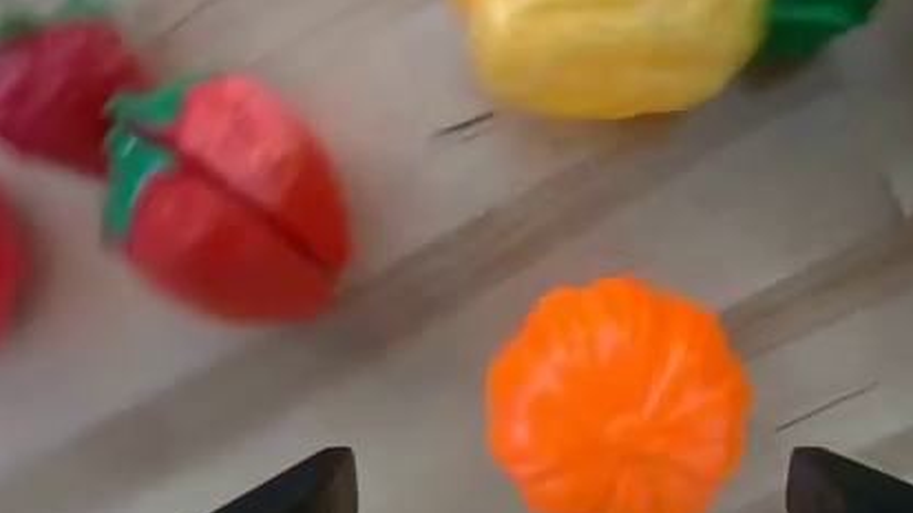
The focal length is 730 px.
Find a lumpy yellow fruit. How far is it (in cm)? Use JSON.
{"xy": [609, 38], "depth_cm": 11.7}
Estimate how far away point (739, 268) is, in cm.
16.1
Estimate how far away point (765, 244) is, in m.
0.160
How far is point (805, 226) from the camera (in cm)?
15.9
